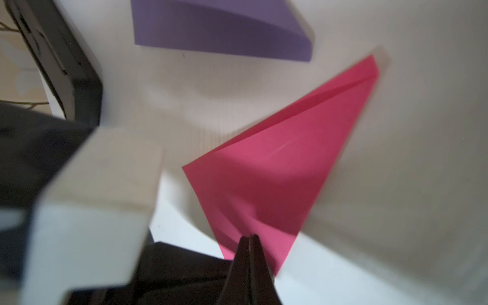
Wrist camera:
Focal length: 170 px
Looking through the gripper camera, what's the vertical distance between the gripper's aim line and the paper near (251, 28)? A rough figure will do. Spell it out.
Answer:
up ten centimetres
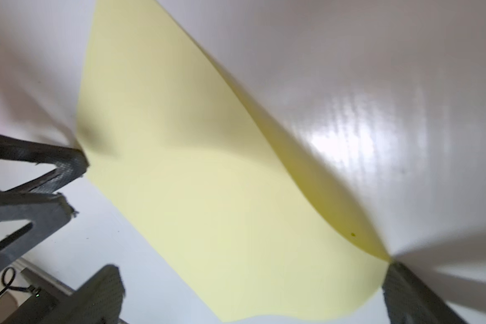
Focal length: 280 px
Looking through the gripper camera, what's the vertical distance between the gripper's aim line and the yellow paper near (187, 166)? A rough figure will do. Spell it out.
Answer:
up two centimetres
